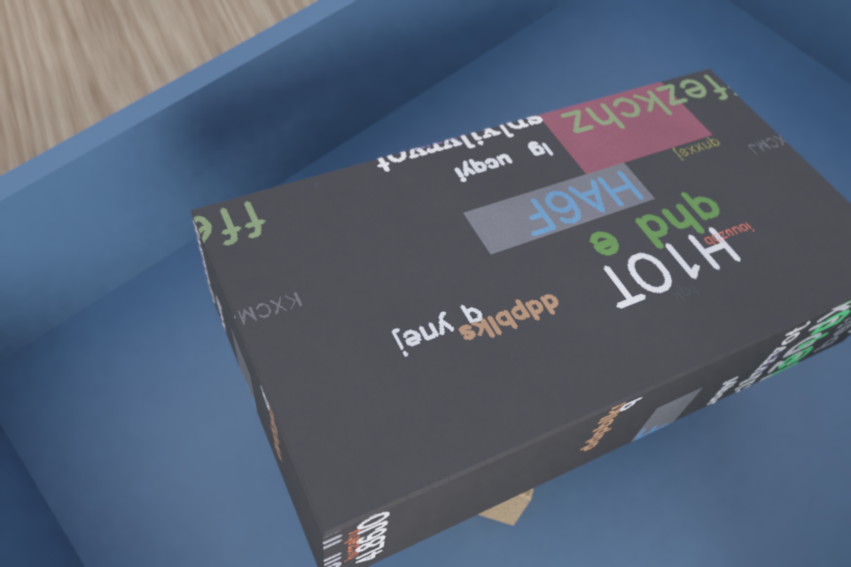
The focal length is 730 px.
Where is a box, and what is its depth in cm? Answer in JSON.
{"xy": [519, 302], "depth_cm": 18.2}
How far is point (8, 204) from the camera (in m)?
0.229
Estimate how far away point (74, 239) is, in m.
0.259
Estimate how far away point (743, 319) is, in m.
0.186
